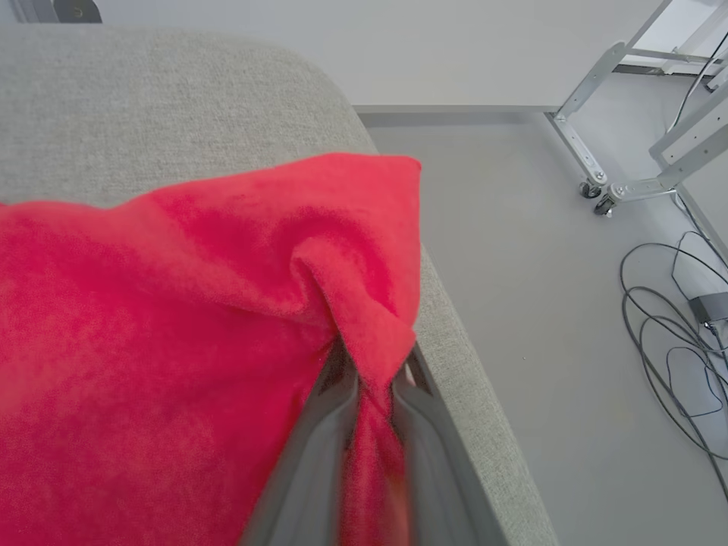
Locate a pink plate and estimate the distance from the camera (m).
pink plate not visible

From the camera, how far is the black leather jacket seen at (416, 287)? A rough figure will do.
can't see any black leather jacket

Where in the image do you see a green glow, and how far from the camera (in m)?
no green glow visible

